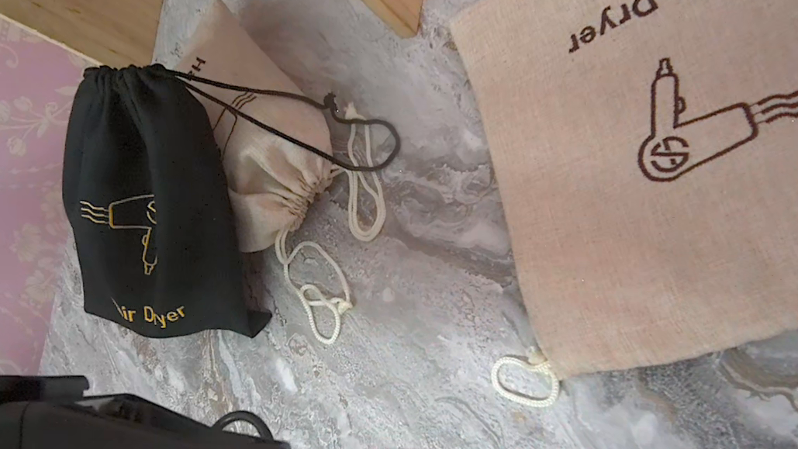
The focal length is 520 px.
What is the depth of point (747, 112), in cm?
25.9
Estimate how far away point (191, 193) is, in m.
0.386
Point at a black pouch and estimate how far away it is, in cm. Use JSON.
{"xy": [147, 205], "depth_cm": 42.2}
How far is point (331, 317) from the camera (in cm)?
41.1
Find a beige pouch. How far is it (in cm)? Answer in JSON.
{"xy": [778, 139], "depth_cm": 25.0}
